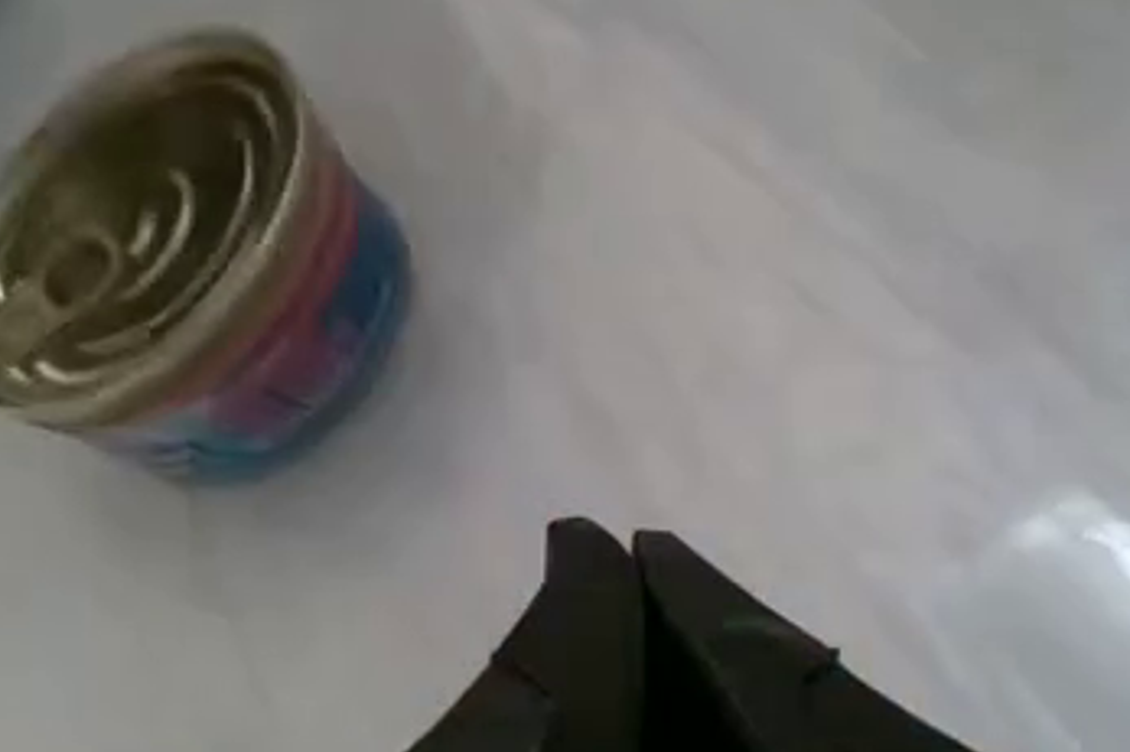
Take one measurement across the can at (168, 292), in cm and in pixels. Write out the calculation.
Actual size ≈ 7.1 cm
Edges: (41, 421), (326, 135)
Apparent size = √((326 - 41)² + (421 - 135)²) = 404 px
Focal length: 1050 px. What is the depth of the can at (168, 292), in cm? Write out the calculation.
Depth = focal length · actual size / apparent size = 1050 · 7.1 / 404 = 18.5 cm
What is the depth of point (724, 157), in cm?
20.0
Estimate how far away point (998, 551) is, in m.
0.149
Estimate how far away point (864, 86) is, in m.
0.194
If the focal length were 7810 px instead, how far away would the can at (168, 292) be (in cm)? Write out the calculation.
Depth = focal length · actual size / apparent size = 7810 · 7.1 / 404 = 137.3 cm
